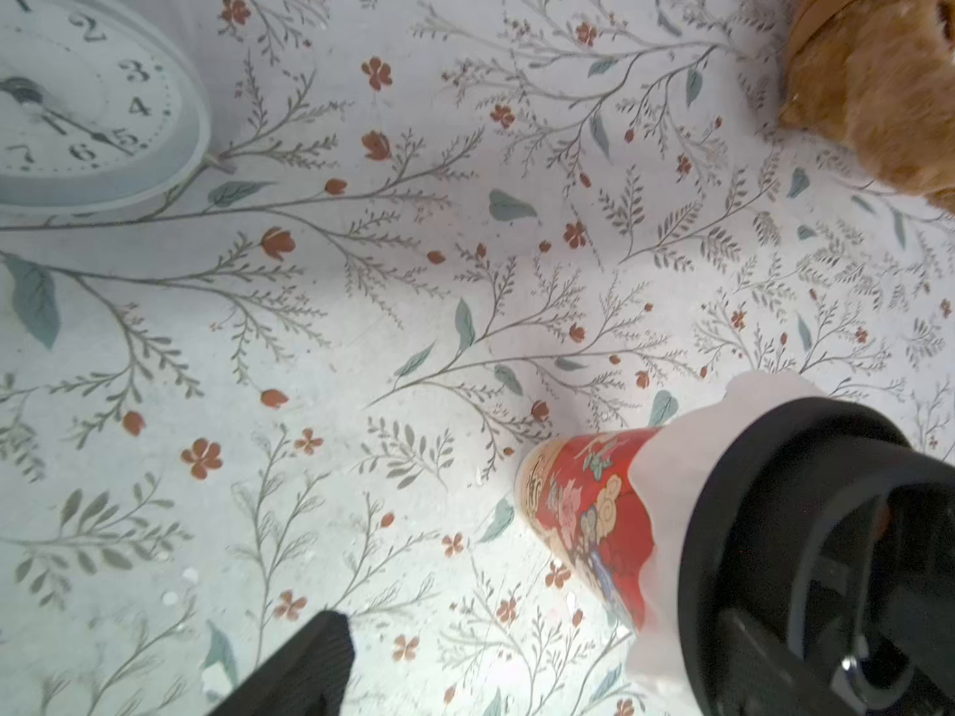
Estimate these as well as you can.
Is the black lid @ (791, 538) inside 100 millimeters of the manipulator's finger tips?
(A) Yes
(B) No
(A) Yes
